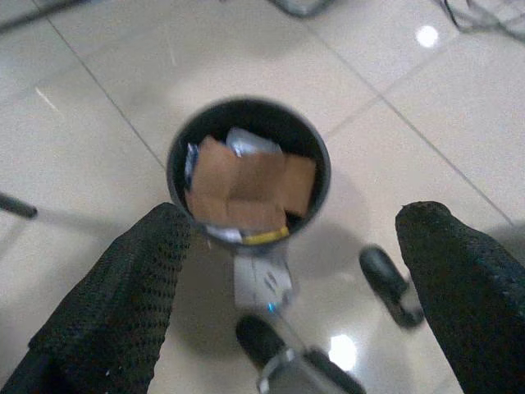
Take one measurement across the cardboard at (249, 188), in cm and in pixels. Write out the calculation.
Real span ≈ 12.9 cm
Edges: (241, 228), (257, 153)
Span in pixels = √((257 - 241)² + (228 - 153)²) = 77 px
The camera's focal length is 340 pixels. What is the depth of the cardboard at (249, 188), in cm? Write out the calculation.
Distance = focal length × real span / span in pixels = 340 × 12.9 / 77 = 57.0 cm
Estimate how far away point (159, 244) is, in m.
0.078
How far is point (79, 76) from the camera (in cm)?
81.4
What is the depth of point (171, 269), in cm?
8.8
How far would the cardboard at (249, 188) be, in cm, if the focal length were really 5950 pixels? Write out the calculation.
Distance = focal length × real span / span in pixels = 5950 × 12.9 / 77 = 996.8 cm
